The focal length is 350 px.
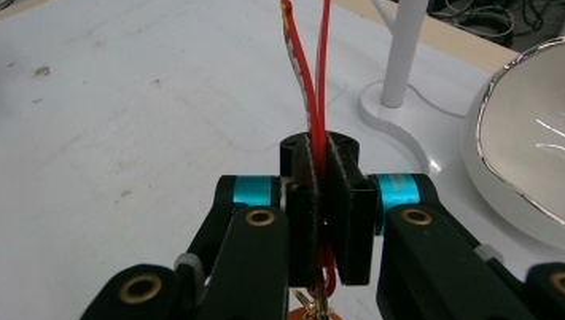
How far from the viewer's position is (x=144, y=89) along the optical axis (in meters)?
0.375

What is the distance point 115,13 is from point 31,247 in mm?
346

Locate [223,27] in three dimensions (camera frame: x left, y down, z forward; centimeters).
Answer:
(7.5, -16.8, 43.4)

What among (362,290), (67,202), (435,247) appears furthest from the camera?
(67,202)

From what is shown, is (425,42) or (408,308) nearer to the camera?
(408,308)

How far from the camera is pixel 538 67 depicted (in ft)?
0.756

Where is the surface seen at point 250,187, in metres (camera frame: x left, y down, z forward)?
(0.008, 0.007, 0.089)

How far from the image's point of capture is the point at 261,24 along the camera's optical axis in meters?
0.430

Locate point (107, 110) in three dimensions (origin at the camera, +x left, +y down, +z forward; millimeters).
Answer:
(185, -52, 360)

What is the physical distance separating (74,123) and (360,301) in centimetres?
32.3

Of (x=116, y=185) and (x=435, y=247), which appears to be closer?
(x=435, y=247)

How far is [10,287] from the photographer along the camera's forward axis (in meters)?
0.257

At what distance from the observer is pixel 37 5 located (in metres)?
0.535

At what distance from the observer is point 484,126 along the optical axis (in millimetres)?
251

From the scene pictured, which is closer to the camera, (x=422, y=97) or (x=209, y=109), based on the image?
(x=422, y=97)

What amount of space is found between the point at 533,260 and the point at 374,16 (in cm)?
32.0

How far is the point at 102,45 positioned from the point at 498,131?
447 mm

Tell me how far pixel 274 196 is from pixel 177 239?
0.674 ft

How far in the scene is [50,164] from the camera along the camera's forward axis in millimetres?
323

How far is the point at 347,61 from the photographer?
14.83 inches

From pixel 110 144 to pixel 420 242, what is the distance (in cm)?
33.2

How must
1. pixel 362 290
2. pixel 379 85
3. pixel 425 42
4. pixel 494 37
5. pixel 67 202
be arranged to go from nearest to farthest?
1. pixel 362 290
2. pixel 67 202
3. pixel 379 85
4. pixel 425 42
5. pixel 494 37

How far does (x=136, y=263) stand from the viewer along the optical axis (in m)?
0.260
